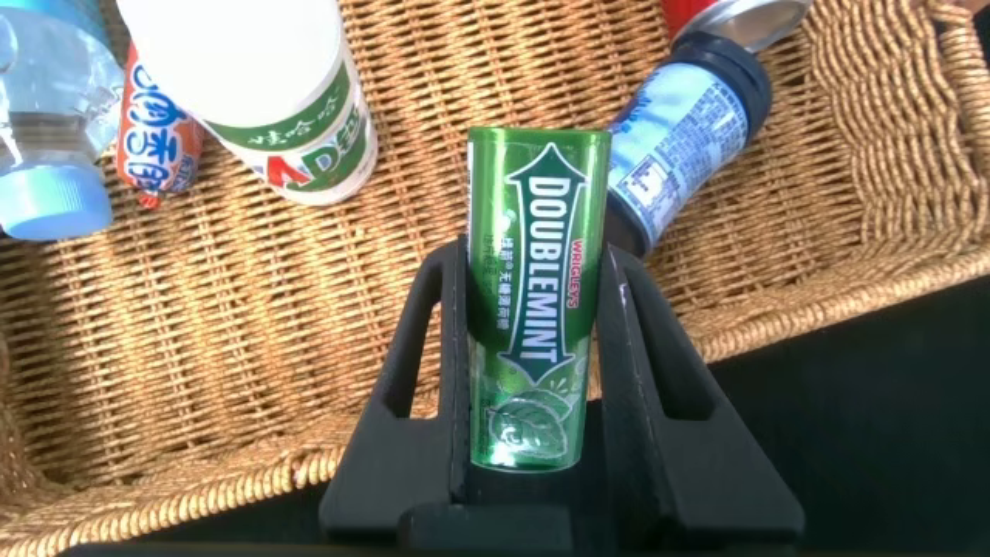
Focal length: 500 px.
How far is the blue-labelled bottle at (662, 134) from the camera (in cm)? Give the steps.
Actual size ~ 4.1 cm
Opposite edges: (628, 107), (712, 173)
Size in pixels = sqrt((712 - 628)**2 + (173 - 107)**2) = 107 px
Depth = focal length * actual size / size in pixels = 500 * 4.1 / 107 = 19.2 cm
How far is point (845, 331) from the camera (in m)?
0.236
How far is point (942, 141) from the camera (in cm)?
20.4
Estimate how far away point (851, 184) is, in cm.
24.1
